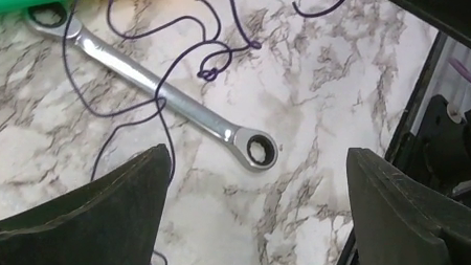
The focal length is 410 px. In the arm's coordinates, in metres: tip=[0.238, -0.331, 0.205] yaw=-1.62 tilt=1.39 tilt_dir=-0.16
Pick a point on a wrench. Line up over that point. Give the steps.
Wrench: at (239, 138)
Going straight down, the gripper lands at: (131, 238)
Error right in the image ~ 0.075 m
Error up in the image ~ 0.089 m
Image right, in the arm's axes = (cos(yaw), sin(yaw)) = (cos(-1.62), sin(-1.62)) = (-0.049, -0.999)
Image up, in the arm's axes = (-sin(yaw), cos(yaw)) = (0.999, -0.049)
Move = error right * image right + error up * image up = 0.075 * (-0.049, -0.999) + 0.089 * (0.999, -0.049) = (0.085, -0.079) m
New position = tip + move = (0.238, -0.331) + (0.085, -0.079) = (0.323, -0.410) m
Distance to move = sqrt(0.085**2 + (-0.079)**2) = 0.116 m
Lined up before moving (within 0.02 m)? 0.116 >= 0.02, so no
